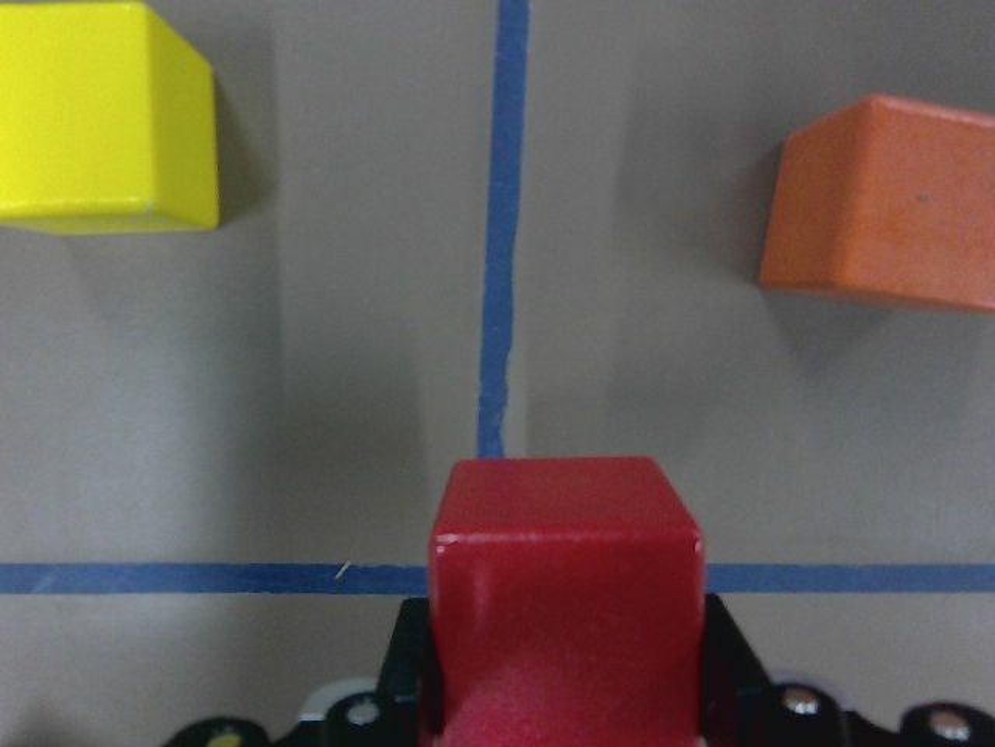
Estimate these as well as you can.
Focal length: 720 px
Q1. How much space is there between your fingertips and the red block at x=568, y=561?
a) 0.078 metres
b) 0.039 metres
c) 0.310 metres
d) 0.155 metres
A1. b) 0.039 metres

